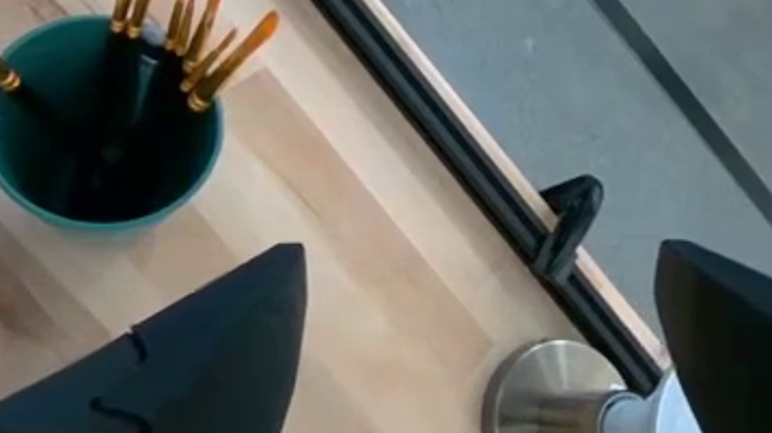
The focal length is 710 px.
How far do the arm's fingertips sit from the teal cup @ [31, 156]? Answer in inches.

About 10.1 inches

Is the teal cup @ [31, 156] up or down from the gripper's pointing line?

Down

